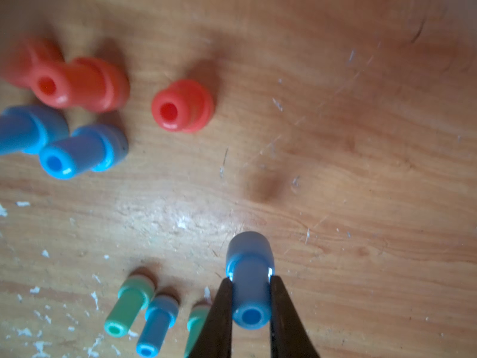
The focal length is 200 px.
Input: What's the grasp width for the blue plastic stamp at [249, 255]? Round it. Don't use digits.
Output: two centimetres
